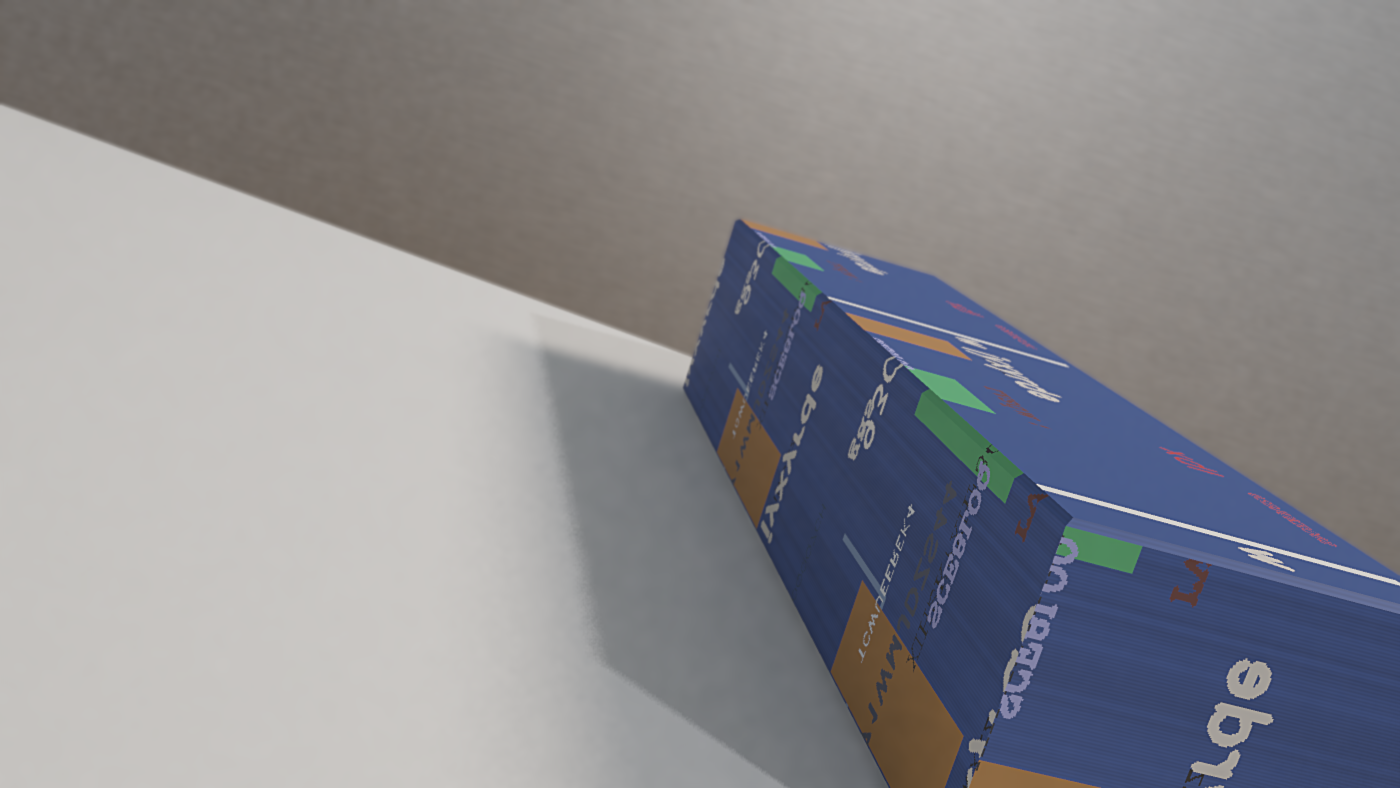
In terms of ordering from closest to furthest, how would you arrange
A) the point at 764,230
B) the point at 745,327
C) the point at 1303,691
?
1. the point at 1303,691
2. the point at 745,327
3. the point at 764,230

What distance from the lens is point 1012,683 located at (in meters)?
0.153

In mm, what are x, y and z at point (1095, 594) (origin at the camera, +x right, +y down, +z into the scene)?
(38, 19, 152)

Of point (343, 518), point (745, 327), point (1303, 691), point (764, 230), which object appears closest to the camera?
point (1303, 691)

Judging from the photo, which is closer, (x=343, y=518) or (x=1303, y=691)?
(x=1303, y=691)

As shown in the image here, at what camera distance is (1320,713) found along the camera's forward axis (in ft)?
0.521

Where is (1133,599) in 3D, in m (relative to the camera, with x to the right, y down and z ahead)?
(0.041, 0.020, 0.153)

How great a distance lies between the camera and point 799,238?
33.3cm

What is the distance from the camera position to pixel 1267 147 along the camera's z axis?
295.7 cm

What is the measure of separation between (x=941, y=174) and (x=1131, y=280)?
418 mm

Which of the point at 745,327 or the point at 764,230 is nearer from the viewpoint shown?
the point at 745,327

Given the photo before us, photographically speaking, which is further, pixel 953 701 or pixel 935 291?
pixel 935 291

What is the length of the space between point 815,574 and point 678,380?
140 millimetres

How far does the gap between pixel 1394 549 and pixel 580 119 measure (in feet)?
5.893

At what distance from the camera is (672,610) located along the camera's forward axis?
211 mm

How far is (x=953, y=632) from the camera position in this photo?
16.9 centimetres

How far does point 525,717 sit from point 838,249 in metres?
0.188

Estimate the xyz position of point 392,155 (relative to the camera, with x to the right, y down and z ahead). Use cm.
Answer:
(-55.2, -42.8, 287.0)

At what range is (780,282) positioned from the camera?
284 mm

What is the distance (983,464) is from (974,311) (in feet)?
0.428

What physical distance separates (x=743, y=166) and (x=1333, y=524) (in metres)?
1.360

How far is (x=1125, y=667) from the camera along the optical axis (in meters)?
0.154

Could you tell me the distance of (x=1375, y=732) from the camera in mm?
160
